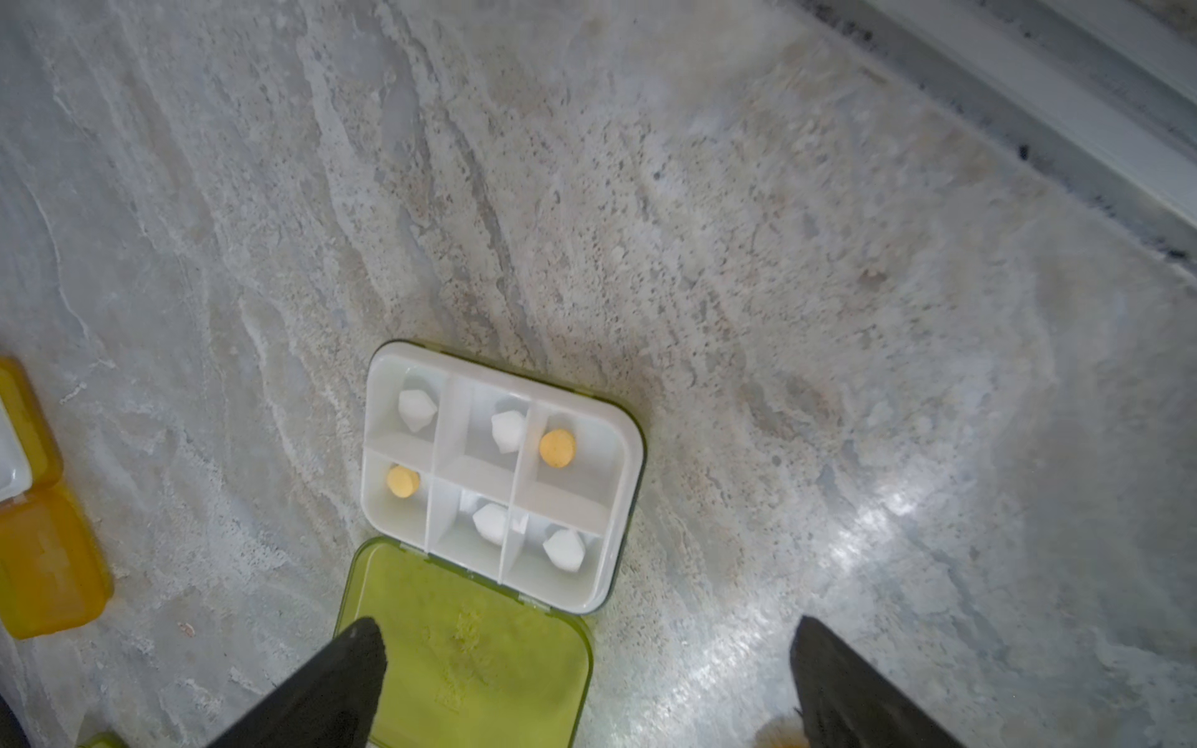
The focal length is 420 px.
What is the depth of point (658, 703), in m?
0.15
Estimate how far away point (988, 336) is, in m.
0.11
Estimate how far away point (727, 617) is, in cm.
14.0
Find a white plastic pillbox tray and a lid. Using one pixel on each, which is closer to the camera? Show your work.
White plastic pillbox tray: at (580, 497), depth ~ 14.5 cm
Lid: at (492, 661), depth ~ 17.1 cm
Comparison: 14.5 < 17.1
Answer: white plastic pillbox tray
